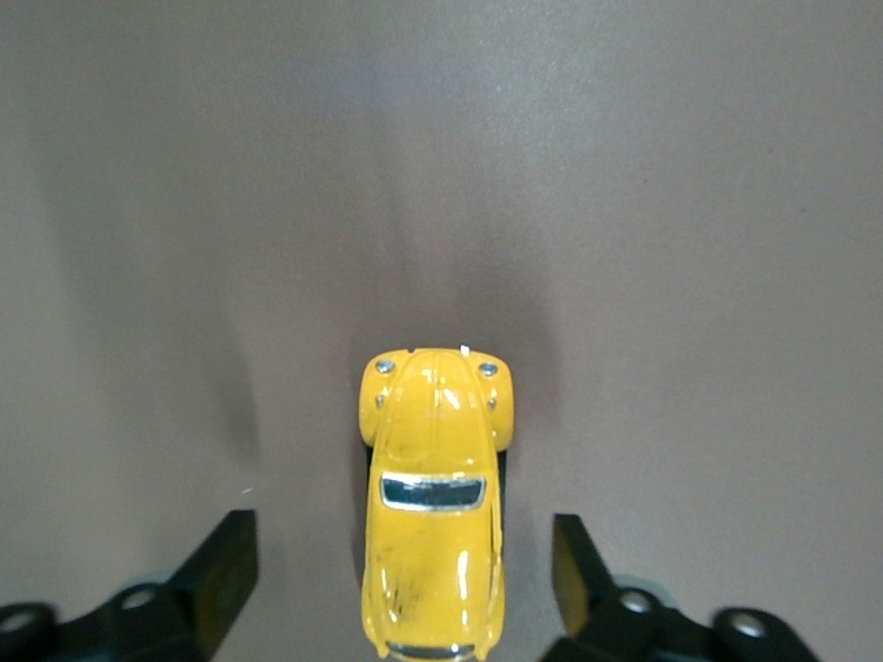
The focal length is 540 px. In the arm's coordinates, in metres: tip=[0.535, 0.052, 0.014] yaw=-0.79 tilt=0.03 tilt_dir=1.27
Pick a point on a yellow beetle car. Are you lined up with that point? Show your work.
Yellow beetle car: at (436, 413)
Going straight down, the gripper lands at: (409, 527)
Error right in the picture ≈ 0.009 m
Error up in the picture ≈ 0.036 m
Picture right, in the arm's axes = (cos(yaw), sin(yaw)) = (cos(-0.79), sin(-0.79)) = (0.704, -0.710)
Picture up, in the arm's axes = (-sin(yaw), cos(yaw)) = (0.710, 0.704)
Move = error right · picture right + error up · picture up = 0.009 · (0.704, -0.710) + 0.036 · (0.710, 0.704) = (0.032, 0.019) m
Target = tip + move = (0.535, 0.052) + (0.032, 0.019) = (0.567, 0.071) m
Length of the move = √(0.032² + 0.019²) = 0.037 m
Lined up (within 0.02 m)? 0.037 ≥ 0.02, so no
